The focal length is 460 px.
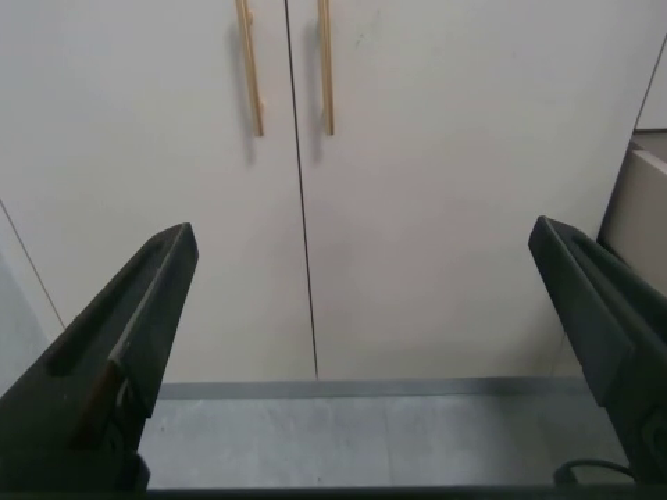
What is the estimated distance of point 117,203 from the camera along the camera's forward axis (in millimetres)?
589

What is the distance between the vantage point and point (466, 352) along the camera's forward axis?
75.0 cm

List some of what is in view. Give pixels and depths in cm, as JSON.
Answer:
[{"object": "tiled floor", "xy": [375, 445], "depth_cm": 78.0}]

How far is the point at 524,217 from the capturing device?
1.983 ft

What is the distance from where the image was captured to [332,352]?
2.455ft

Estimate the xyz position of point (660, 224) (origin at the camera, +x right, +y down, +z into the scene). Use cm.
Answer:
(38.5, -3.0, 52.0)

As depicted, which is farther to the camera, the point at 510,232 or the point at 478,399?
the point at 478,399

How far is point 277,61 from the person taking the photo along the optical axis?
0.494 meters

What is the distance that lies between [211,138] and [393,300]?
351 mm

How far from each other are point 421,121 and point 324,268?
0.805 ft

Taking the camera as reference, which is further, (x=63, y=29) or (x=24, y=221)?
(x=24, y=221)

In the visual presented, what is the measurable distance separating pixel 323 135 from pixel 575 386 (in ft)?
2.251

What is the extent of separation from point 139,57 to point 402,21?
0.287 meters

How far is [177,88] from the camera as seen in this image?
509 millimetres

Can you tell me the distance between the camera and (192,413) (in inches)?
33.17

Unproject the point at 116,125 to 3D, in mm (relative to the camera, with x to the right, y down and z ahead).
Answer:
(-258, -147, 532)

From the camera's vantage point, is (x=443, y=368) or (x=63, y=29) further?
(x=443, y=368)

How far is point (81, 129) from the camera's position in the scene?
1.754ft
